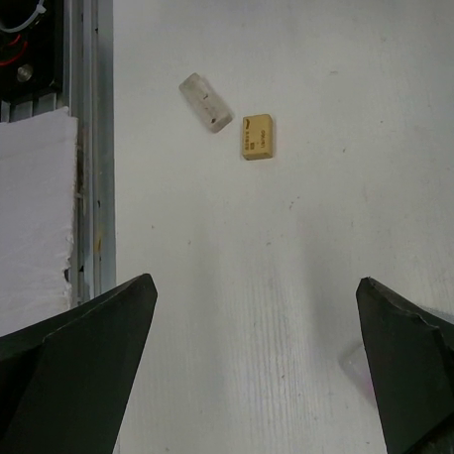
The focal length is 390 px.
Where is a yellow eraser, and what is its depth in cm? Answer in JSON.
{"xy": [257, 138], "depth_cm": 29.8}
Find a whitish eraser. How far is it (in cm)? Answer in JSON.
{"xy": [213, 111], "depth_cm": 31.7}
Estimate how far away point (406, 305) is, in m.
0.113
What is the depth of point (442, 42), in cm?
28.6
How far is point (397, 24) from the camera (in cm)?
29.9
